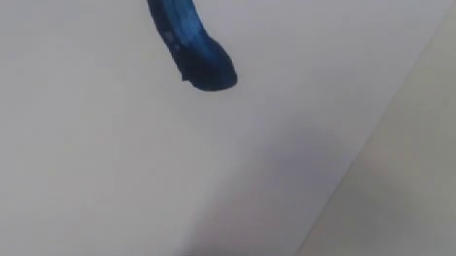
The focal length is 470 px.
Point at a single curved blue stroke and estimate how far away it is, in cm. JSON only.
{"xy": [180, 28], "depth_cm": 15.0}
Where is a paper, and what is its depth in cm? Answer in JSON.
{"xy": [55, 123], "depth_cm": 14.5}
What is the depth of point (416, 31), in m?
0.14
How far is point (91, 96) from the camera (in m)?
0.15
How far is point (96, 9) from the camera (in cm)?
15.4
